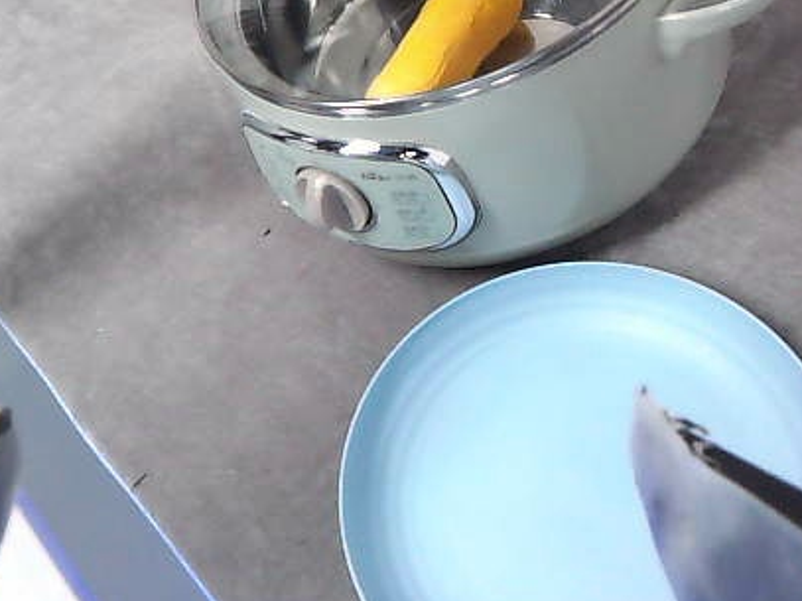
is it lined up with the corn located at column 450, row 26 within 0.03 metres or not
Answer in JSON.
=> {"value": false}
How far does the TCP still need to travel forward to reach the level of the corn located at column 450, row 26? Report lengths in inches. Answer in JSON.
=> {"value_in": 14}
